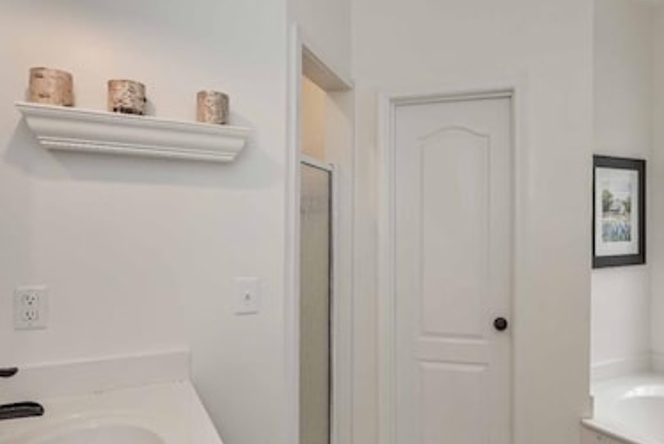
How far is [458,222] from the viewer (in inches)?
88.6

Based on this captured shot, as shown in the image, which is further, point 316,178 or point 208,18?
point 316,178

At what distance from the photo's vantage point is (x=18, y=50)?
1508 mm

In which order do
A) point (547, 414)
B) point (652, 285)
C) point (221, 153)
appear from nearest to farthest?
point (221, 153)
point (547, 414)
point (652, 285)

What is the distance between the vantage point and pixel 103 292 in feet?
5.03

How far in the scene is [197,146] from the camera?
1.55 meters

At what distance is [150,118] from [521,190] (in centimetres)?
160

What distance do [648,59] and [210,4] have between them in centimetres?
261

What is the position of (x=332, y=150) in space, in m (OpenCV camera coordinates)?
(0.03, -0.38, 2.43)

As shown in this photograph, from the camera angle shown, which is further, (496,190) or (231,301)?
(496,190)

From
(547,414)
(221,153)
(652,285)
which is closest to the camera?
(221,153)

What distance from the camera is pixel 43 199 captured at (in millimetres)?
1497

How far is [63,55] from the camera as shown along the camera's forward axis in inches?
60.6

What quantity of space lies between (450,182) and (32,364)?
1.86 meters

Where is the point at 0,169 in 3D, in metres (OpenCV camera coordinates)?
(-0.98, -0.15, 1.47)

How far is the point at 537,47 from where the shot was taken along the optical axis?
2.07 metres

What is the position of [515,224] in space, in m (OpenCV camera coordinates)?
(0.92, 0.02, 2.08)

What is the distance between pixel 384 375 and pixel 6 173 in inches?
69.3

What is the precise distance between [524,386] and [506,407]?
0.60 ft

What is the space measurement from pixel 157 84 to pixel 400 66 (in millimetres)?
1222

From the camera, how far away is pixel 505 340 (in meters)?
2.13

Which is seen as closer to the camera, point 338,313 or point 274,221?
point 274,221

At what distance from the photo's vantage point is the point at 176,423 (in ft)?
4.05
